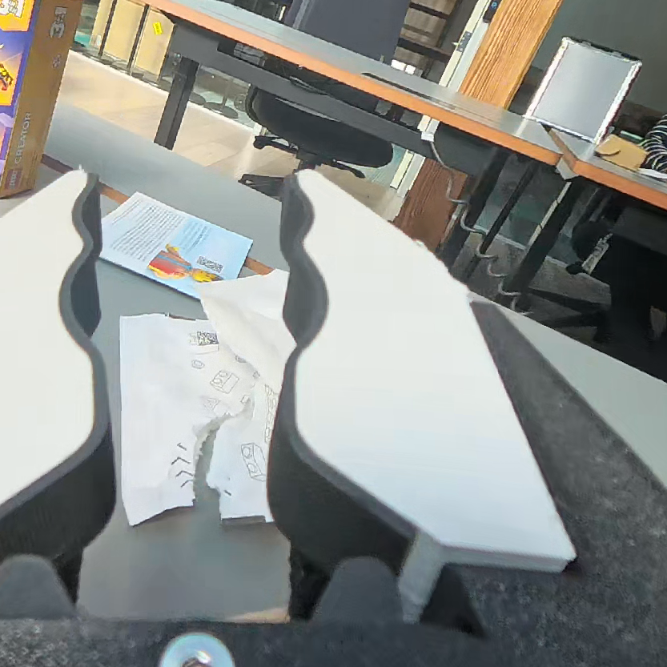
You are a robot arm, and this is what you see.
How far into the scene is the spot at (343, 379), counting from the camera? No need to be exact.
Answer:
~8 cm
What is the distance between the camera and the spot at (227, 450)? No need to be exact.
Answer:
~28 cm
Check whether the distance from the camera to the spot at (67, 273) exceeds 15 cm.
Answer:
no
